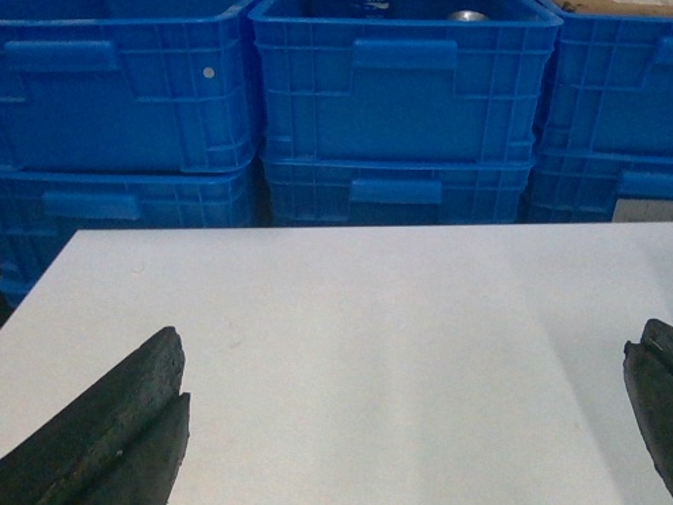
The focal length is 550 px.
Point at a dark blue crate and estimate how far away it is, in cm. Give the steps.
Location: (642, 84)
Opposite edges: (654, 154), (660, 18)
Size in the image = sqrt((660 - 654)**2 + (154 - 18)**2) = 136 px
Physical size ~ 15.8 cm
Distance from the camera = focal length * physical size / size in the image = 550 * 15.8 / 136 = 63.9 cm
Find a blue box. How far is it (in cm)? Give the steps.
Location: (422, 87)
Opposite edges: (263, 63), (544, 63)
Size in the image = 544 - 263 = 281 px
Physical size ~ 29.0 cm
Distance from the camera = focal length * physical size / size in the image = 550 * 29.0 / 281 = 56.8 cm
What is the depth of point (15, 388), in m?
0.41
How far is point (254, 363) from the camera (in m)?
0.43
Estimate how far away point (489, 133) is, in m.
0.60
